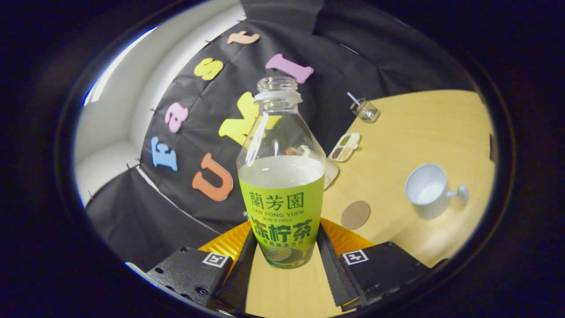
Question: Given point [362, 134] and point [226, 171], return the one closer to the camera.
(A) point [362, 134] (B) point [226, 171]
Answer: A

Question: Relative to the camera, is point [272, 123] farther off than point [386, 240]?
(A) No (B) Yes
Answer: A

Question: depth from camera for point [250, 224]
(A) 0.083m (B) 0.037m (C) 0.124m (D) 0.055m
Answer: C

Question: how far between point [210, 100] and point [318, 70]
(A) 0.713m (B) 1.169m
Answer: A

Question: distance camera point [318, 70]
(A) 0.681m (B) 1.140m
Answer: A

